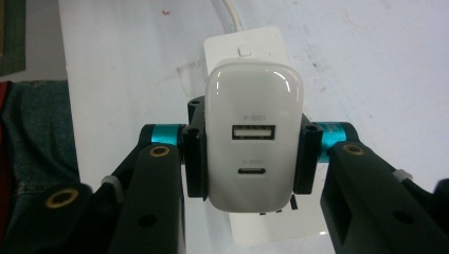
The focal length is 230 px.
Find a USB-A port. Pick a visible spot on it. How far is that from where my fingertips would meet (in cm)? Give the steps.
Where the fingertips would meet: at (242, 140), depth ≈ 11.2 cm
USB-A port: at (244, 131), depth ≈ 8.5 cm
Ahead = object depth − fingertip depth = 8.5 − 11.2 = -2.7 cm
Right of the fingertips ≈ -0.2 cm
Down from the fingertips ≈ -0.5 cm
Straight-line distance = √(ahead² + right² + down²) = √((-2.7)² + (-0.2)² + (-0.5)²) = 2.8 cm
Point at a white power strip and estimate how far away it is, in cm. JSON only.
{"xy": [256, 44], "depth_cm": 24.8}
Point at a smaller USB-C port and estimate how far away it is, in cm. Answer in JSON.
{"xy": [244, 171], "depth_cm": 9.0}
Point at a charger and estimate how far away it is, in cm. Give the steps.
Position in the image: (253, 109)
Edge pixels: (205, 119), (300, 119)
Span in pixels = 300 − 205 = 95 px
True span ≈ 3.4 cm
Distance = focal length × true span / span in pixels = 230 × 3.4 / 95 = 8.2 cm
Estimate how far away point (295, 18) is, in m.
0.289
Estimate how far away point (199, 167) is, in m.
0.088
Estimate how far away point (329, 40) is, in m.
0.276
